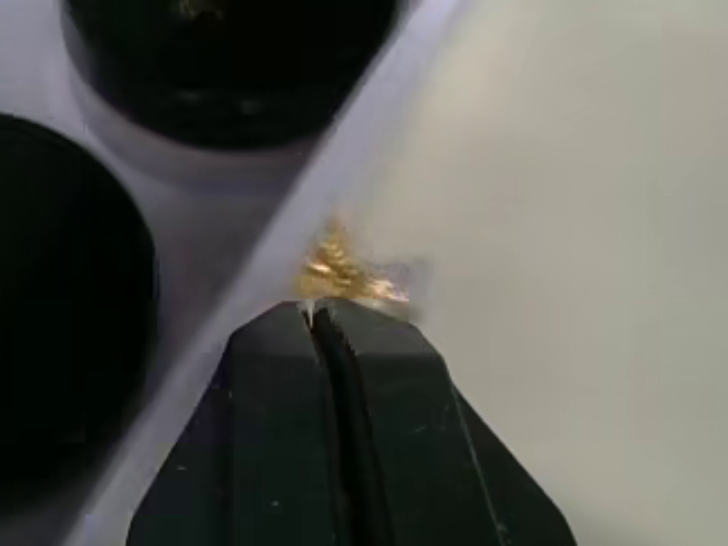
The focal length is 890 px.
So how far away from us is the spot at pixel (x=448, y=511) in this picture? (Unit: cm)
6.3
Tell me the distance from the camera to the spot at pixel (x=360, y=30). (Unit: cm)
12.1
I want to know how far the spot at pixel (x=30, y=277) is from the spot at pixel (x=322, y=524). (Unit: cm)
5.4
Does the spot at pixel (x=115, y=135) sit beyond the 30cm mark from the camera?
no
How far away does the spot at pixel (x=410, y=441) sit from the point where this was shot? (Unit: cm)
6.8
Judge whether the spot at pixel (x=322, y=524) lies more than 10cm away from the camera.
no
